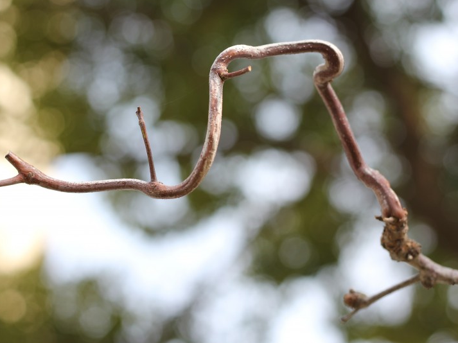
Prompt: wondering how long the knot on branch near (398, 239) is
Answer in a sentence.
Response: Taking its longest dimension, the knot on branch near (398, 239) measures about 1.4 cm.

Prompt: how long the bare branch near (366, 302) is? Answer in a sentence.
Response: Physically, the bare branch near (366, 302) is about 2.6 cm in length.

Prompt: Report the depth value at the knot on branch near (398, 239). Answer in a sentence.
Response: The estimated depth of the knot on branch near (398, 239) from the camera is 21.2 cm.

